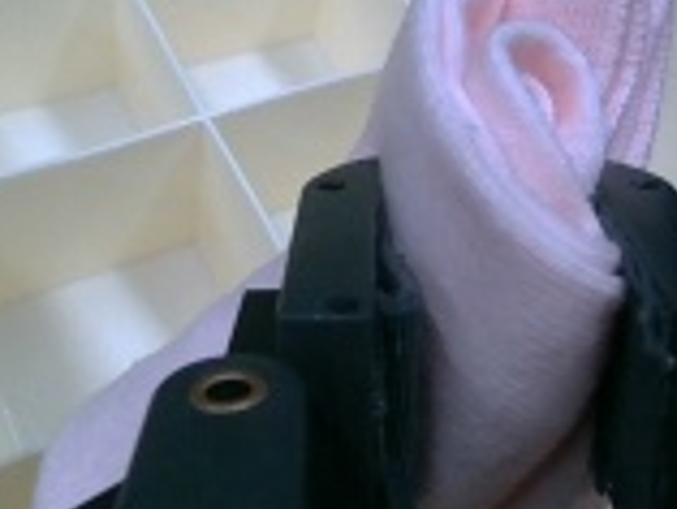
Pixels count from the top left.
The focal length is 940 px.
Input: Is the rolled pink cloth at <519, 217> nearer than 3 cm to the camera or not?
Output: no
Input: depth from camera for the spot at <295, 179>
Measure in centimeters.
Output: 24.1 cm
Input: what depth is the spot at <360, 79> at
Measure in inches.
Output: 8.6 in
